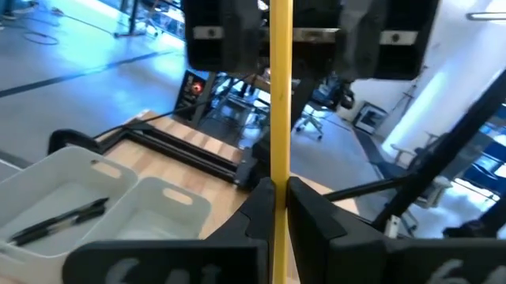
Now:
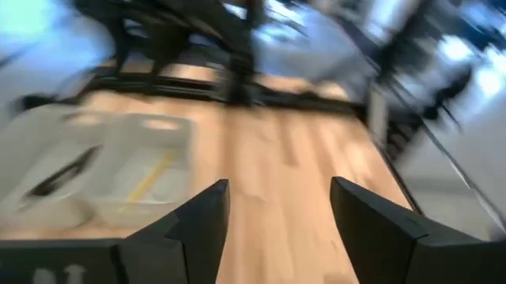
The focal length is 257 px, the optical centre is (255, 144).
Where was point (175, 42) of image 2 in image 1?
moved
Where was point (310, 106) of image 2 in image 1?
hidden
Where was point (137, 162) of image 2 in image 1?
[139, 227]
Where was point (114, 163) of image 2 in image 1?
[118, 224]
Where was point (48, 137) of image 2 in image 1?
[65, 177]
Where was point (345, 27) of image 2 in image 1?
[356, 133]
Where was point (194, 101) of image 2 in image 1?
[212, 176]
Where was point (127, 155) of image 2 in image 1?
[133, 216]
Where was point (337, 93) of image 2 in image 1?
[349, 205]
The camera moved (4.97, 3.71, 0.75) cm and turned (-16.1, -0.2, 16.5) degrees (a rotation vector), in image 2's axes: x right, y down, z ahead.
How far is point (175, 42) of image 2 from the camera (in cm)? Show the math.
In image 1: it moved, so can't triangulate
Depth ≈ 25.7 cm
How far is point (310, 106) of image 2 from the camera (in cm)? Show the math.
In image 1: hidden, so can't triangulate
Depth ≈ 73.4 cm
